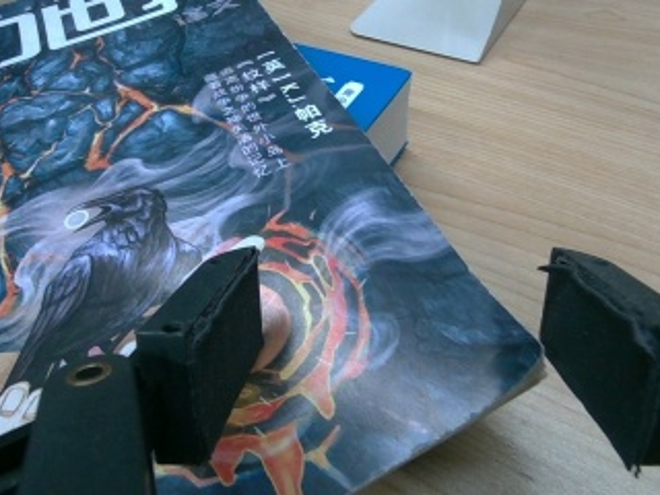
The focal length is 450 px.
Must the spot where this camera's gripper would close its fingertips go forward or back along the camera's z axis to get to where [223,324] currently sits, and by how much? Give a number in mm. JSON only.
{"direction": "back", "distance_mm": 39}

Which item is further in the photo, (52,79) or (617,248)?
(52,79)

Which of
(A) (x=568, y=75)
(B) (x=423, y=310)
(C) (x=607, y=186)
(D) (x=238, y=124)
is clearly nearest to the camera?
(B) (x=423, y=310)

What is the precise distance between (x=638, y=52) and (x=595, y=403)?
0.22 meters

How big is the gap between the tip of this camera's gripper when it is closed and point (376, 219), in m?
0.02

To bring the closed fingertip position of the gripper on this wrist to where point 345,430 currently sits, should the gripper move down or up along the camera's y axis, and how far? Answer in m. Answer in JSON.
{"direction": "down", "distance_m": 0.031}

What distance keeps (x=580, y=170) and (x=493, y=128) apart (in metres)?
0.04

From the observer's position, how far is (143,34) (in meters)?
0.19

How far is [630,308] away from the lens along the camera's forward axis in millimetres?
66

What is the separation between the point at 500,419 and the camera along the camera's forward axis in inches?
5.28

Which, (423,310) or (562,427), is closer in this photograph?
(423,310)

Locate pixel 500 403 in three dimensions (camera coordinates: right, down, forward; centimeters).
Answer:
(3.6, 3.3, 9.1)

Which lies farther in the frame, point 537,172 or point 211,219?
point 537,172

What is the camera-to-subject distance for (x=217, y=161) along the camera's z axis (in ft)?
0.46

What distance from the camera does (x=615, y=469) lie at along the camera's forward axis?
0.398 feet

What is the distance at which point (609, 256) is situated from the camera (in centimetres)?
15.7

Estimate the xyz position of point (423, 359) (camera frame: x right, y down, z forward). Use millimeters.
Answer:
(21, 25, 96)

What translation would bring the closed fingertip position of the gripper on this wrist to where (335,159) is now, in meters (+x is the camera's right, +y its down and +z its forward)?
(-0.016, -0.033, 0.023)

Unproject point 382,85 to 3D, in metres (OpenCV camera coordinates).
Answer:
(0.020, -0.061, 0.167)

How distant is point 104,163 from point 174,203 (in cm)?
3.3

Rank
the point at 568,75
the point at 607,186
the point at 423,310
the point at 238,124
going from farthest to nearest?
1. the point at 568,75
2. the point at 607,186
3. the point at 238,124
4. the point at 423,310

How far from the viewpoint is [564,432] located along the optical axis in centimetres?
12.9

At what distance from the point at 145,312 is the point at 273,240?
35 mm

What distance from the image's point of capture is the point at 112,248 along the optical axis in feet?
0.41

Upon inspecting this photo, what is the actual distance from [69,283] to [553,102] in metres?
0.21

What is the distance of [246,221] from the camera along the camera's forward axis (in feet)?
0.41

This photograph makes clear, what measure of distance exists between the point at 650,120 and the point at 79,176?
0.23 meters
